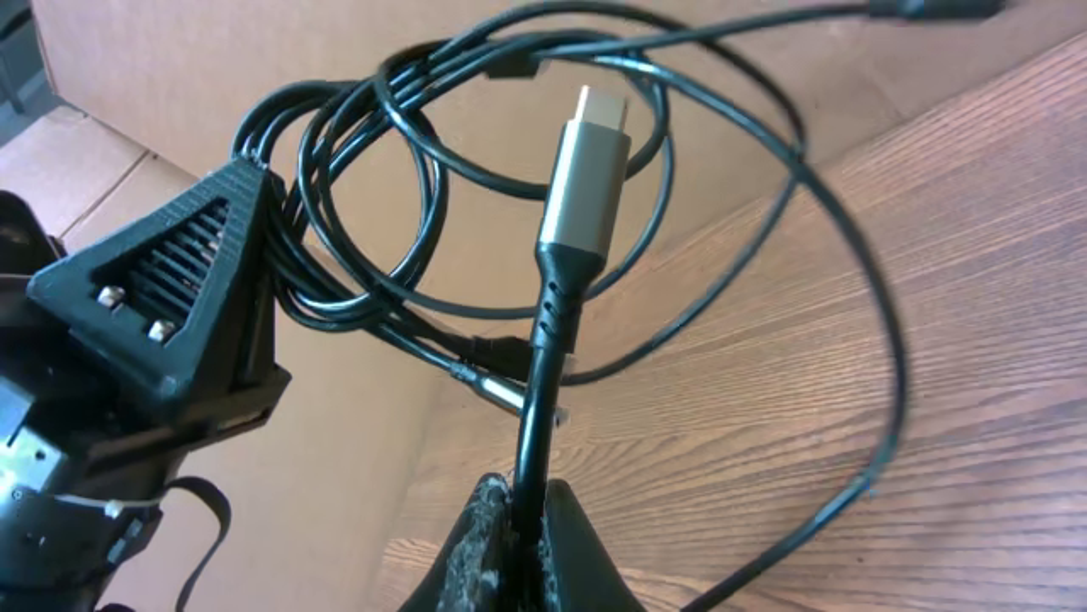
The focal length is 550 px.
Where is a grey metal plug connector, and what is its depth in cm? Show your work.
Location: (586, 162)
Endpoints: (555, 166), (622, 181)
Apparent size = sqrt((622 - 555)**2 + (181 - 166)**2) = 69 px
Real size ~ 1.2 cm
Depth = focal length * real size / apparent size = 550 * 1.2 / 69 = 9.6 cm
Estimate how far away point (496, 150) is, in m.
0.634
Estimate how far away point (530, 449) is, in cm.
8.7
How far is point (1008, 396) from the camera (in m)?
0.307
